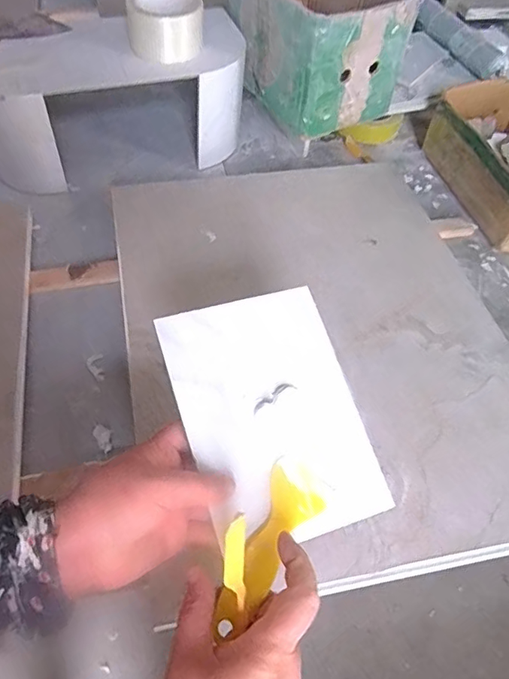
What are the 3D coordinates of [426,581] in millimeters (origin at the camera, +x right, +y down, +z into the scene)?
(406, 574, 1195)

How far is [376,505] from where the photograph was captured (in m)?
0.371

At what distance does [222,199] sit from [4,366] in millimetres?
365

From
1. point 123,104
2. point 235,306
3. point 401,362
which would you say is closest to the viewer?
point 235,306

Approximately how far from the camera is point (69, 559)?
11.42 inches

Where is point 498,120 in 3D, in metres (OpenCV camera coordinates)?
(0.392, -0.353, 0.828)

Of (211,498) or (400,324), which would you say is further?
(400,324)

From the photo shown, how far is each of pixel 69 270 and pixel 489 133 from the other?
66.3cm

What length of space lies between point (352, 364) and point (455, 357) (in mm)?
118

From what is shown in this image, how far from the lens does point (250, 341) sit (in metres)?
0.399

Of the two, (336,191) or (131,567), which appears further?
(336,191)

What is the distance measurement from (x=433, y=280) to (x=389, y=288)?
0.060 metres

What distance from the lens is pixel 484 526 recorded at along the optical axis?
1.507 ft

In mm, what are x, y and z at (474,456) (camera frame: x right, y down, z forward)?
(216, 115, 500)

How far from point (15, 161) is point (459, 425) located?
670 mm

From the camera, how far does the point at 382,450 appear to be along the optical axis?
0.492 m

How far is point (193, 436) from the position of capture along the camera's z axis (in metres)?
0.364

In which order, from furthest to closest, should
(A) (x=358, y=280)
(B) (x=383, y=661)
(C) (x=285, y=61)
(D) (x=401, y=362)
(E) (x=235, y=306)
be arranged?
(B) (x=383, y=661) > (C) (x=285, y=61) > (A) (x=358, y=280) > (D) (x=401, y=362) > (E) (x=235, y=306)

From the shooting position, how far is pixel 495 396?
53.9 cm

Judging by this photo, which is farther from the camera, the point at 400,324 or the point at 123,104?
the point at 123,104

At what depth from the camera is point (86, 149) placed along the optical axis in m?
0.805

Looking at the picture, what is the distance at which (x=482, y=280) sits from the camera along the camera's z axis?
0.691 meters

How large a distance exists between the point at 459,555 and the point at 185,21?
2.336 feet
